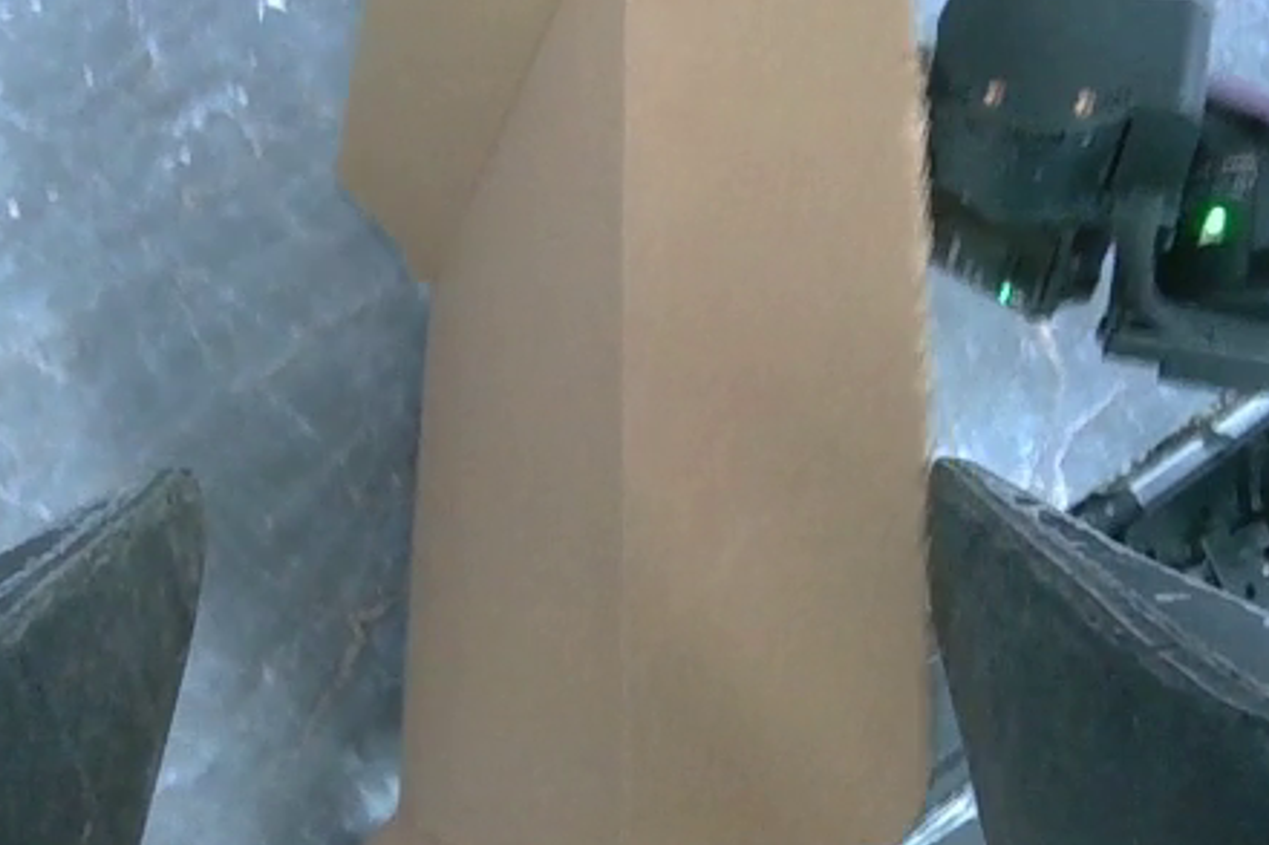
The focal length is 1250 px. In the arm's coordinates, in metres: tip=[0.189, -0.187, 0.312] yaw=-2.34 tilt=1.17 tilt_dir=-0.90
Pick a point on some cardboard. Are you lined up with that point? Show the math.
Cardboard: pixel (661, 687)
Spot straight below the gripper: (300, 611)
Offset right in the picture ≈ 0.019 m
Offset up in the picture ≈ -0.024 m
Picture right, in the arm's axes = (cos(yaw), sin(yaw)) = (cos(-2.34), sin(-2.34)) = (-0.696, -0.718)
Picture up, in the arm's axes = (-sin(yaw), cos(yaw)) = (0.718, -0.696)
Move = offset right * picture right + offset up * picture up = 0.019 * (-0.696, -0.718) + (-0.024) * (0.718, -0.696) = (-0.030, 0.003) m
New position = tip + move = (0.189, -0.187) + (-0.030, 0.003) = (0.159, -0.184) m
Length of the move = sqrt((-0.030)^2 + 0.003^2) = 0.030 m
Lined up (within 0.02 m)? 0.030 >= 0.02, so no
